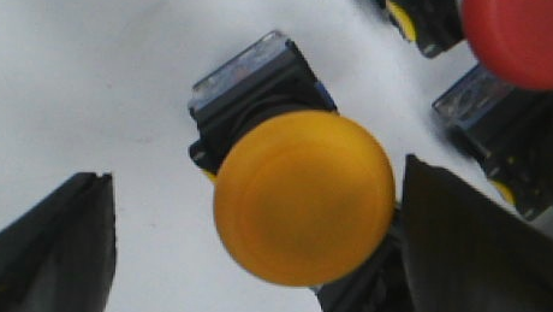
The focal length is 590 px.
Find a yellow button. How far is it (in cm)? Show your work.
Pixel: (305, 186)
Edges: (214, 198), (393, 198)
Size in pixels = 393 − 214 = 179 px
True size ≈ 3.8 cm
Depth = focal length × true size ÷ size in pixels = 590 × 3.8 ÷ 179 = 12.5 cm
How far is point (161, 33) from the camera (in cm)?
18.3
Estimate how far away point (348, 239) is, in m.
0.124
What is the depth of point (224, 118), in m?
0.157
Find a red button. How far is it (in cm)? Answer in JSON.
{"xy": [551, 5], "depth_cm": 11.6}
